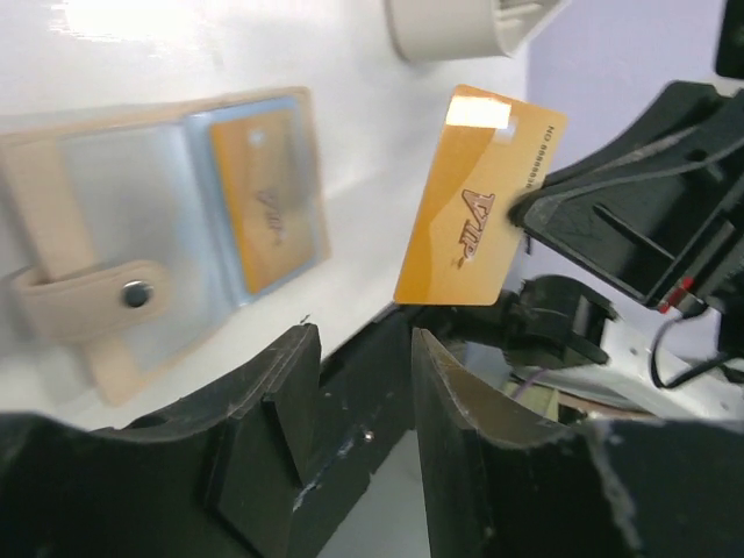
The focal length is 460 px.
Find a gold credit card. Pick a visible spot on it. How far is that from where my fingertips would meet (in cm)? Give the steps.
Where the fingertips would meet: pixel (362, 333), depth ≈ 15.0 cm
Gold credit card: pixel (500, 140), depth ≈ 16.9 cm
Ahead = object depth - fingertip depth = 16.9 - 15.0 = 1.9 cm
Right of the fingertips ≈ 5.1 cm
Down from the fingertips ≈ -7.0 cm
Total distance = √(ahead² + right² + down²) = √(1.9² + 5.1² + (-7.0)²) = 8.9 cm
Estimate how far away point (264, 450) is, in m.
0.085
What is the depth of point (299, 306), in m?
0.283
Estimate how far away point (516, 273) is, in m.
0.749
